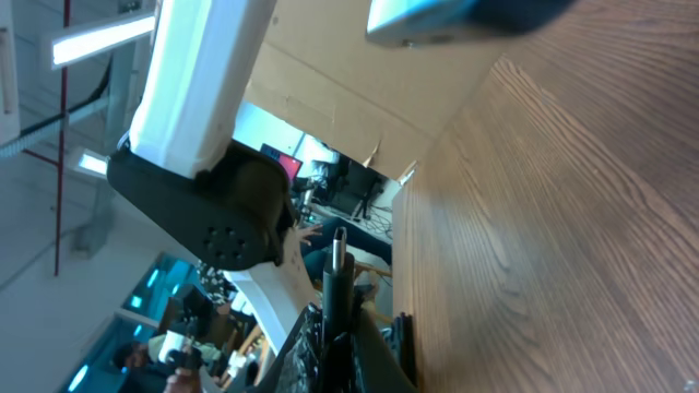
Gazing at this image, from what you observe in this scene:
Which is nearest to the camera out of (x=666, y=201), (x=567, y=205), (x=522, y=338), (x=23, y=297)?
(x=666, y=201)

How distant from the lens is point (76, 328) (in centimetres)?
404.5

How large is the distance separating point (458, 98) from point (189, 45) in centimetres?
68.4

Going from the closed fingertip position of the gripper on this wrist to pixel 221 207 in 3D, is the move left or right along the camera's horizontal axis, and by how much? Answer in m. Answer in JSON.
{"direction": "left", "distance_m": 0.088}

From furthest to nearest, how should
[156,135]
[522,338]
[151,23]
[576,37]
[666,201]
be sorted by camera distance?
1. [151,23]
2. [576,37]
3. [522,338]
4. [666,201]
5. [156,135]

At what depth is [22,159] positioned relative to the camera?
10.831ft

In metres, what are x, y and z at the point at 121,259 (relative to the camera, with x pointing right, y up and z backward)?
(-3.031, -0.868, -4.740)

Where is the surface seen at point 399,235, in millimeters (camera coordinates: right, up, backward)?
(117, -90, -791)

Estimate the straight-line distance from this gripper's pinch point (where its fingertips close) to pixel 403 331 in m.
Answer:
0.50

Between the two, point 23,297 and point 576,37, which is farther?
point 23,297

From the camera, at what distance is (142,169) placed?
24.1 centimetres

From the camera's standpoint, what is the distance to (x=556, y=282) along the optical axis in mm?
354

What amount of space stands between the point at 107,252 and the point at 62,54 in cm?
314.4

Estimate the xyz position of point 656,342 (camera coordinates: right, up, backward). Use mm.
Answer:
(224, -106, -254)

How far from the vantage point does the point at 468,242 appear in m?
0.53

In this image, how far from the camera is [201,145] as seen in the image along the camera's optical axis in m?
0.24

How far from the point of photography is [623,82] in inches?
15.40

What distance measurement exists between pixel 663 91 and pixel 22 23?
382.6 cm

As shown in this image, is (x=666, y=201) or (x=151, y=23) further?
(x=151, y=23)

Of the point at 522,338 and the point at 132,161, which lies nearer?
the point at 132,161

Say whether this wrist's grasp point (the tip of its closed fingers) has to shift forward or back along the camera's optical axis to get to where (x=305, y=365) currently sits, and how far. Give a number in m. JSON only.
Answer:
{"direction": "back", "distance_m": 0.032}

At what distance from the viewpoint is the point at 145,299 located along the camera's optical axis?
4653mm

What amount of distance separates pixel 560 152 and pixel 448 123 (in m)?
0.40

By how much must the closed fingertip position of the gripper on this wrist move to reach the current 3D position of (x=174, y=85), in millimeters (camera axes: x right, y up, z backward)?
(-108, 104, -127)

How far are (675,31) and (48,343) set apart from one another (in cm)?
527.6

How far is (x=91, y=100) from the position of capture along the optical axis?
11.391 feet

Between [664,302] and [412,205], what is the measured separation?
549 millimetres
